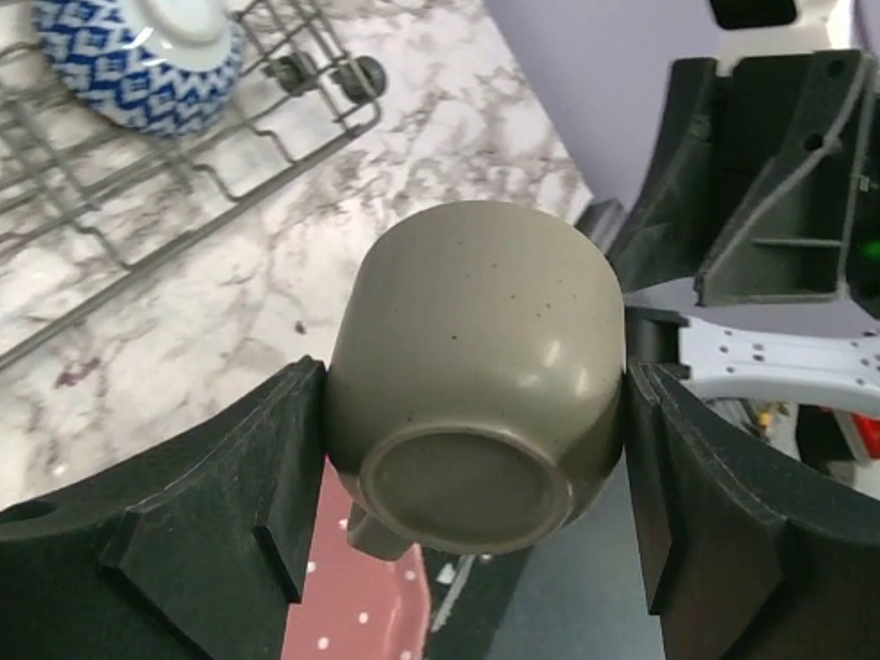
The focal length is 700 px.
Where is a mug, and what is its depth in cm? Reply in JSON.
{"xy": [473, 435], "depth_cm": 11.7}
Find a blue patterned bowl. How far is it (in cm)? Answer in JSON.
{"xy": [138, 36], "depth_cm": 38.2}
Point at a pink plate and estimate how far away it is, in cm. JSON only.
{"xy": [356, 632], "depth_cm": 41.1}
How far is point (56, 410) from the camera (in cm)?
36.2
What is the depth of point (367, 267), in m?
0.146
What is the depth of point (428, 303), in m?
0.127
